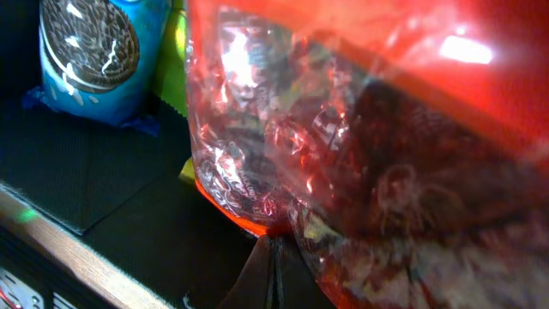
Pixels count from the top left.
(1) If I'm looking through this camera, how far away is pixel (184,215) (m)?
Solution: About 0.111 m.
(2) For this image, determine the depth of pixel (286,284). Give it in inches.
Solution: Roughly 2.5 in.
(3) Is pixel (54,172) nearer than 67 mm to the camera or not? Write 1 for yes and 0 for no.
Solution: 0
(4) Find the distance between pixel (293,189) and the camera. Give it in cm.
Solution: Approximately 9.4 cm.
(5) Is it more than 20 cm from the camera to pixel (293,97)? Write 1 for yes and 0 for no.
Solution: 0
